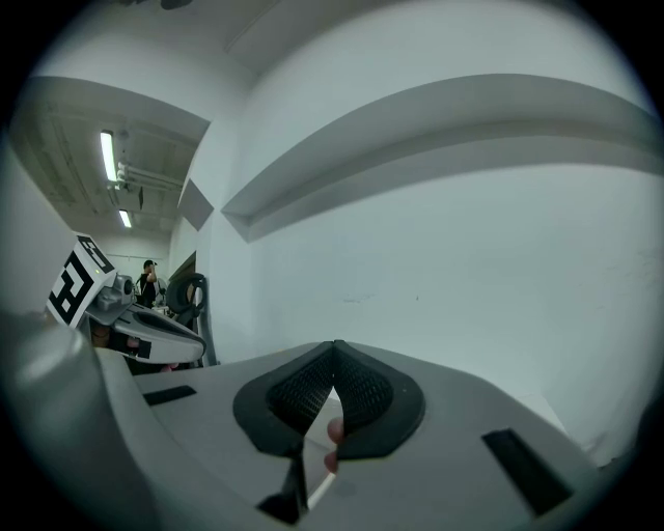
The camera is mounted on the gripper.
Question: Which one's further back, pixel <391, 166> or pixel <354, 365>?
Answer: Pixel <391, 166>.

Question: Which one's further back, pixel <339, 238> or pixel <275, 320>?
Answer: Pixel <275, 320>.

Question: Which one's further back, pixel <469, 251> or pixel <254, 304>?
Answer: Pixel <254, 304>.

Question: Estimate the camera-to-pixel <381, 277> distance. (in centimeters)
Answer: 38.8 cm.

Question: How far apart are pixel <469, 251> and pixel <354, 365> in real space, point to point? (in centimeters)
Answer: 36.0 cm.

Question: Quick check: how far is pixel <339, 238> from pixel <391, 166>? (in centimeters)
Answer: 25.4 cm.

